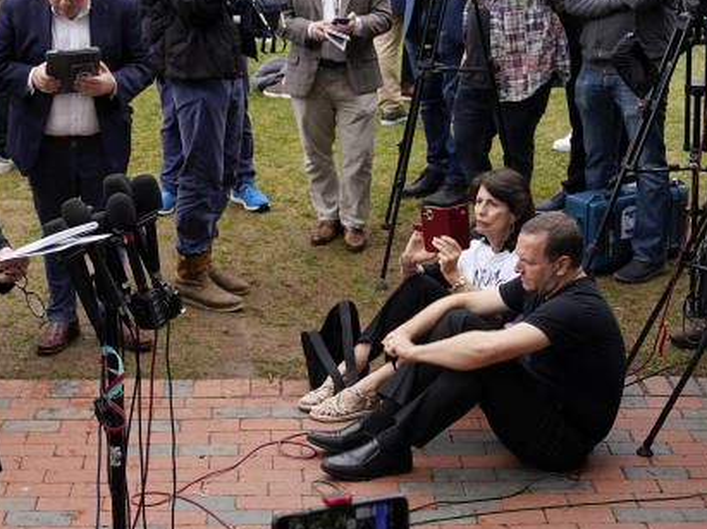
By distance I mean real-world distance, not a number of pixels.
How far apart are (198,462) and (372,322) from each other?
119 cm

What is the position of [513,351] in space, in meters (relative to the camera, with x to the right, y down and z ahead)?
(0.64, 0.35, 5.98)

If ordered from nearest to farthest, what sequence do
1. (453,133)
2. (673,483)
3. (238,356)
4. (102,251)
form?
1. (102,251)
2. (673,483)
3. (238,356)
4. (453,133)

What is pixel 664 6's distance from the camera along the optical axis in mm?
8000

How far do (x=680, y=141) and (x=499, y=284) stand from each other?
4.86 meters

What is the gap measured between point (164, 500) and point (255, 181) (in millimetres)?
4224

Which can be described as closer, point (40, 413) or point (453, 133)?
point (40, 413)

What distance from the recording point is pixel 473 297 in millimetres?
6447

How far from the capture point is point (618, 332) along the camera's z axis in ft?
20.0

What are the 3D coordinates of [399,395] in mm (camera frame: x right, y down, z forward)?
(193, 550, 6249)

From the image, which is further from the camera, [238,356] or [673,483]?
[238,356]

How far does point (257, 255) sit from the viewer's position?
8789 millimetres

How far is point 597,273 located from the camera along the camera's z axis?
844 centimetres

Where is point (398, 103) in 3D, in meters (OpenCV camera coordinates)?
(0.34, -1.23, 11.32)

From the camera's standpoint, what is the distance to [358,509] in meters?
3.06

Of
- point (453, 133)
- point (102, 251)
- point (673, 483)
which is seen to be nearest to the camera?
point (102, 251)

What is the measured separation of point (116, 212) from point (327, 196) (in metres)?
4.84

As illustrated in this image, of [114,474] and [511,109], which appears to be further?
[511,109]

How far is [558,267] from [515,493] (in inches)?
37.0

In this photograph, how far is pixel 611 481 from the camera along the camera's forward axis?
622 cm

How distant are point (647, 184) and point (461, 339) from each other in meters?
2.51

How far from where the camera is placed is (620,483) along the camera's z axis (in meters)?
6.21

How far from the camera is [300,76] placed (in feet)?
27.7
